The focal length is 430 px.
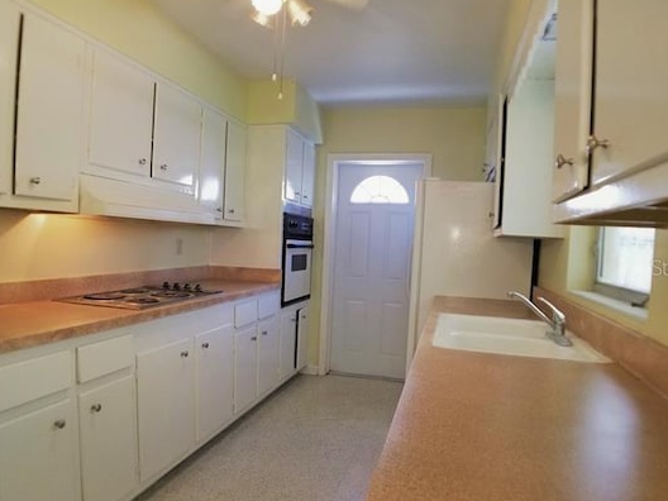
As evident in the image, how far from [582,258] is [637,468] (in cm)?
140

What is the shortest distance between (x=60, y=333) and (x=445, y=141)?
332 cm

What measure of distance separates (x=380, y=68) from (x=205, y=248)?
6.45ft

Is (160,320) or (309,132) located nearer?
(160,320)

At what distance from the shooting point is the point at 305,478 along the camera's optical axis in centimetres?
225

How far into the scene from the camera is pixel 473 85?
333 centimetres

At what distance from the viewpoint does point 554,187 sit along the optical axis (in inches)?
40.4

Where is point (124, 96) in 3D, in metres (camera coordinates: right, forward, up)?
(-1.09, 2.27, 0.79)

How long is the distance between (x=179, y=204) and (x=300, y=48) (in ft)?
4.28

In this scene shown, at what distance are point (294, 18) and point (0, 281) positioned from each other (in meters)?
1.83

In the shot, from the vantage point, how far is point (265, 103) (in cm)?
353

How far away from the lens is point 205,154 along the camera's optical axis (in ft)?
9.91

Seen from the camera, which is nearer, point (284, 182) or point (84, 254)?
point (84, 254)

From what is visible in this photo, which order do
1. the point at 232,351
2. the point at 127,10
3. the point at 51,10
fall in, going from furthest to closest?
the point at 232,351, the point at 127,10, the point at 51,10

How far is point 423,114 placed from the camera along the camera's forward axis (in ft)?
12.9

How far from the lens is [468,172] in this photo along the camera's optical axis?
382 cm

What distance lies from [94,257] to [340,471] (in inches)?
73.0

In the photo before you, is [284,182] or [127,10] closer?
[127,10]

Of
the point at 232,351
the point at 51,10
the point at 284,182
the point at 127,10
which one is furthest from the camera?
the point at 284,182

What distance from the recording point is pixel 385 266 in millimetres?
4059

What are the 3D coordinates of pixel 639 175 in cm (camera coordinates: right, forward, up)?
(41, 57, 10)

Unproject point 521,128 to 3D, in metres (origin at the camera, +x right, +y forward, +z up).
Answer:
(0.90, 2.06, 0.58)

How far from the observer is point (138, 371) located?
6.37 ft
